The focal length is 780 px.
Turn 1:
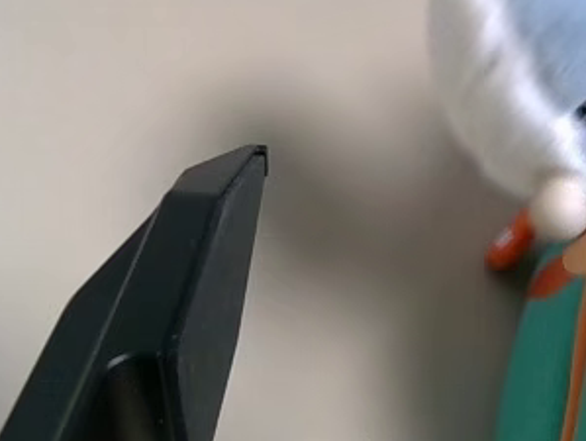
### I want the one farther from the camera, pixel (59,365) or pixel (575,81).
Pixel (575,81), I'd say.

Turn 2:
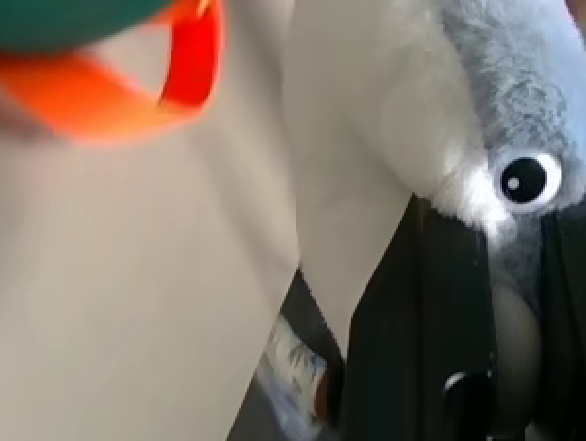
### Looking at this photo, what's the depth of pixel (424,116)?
It's about 0.106 m away.

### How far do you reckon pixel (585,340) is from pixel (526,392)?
It comes to 0.014 m.

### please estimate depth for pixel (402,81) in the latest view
It's about 0.110 m away.

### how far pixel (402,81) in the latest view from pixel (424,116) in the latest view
~0.007 m

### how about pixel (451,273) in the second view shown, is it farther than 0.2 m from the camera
nope

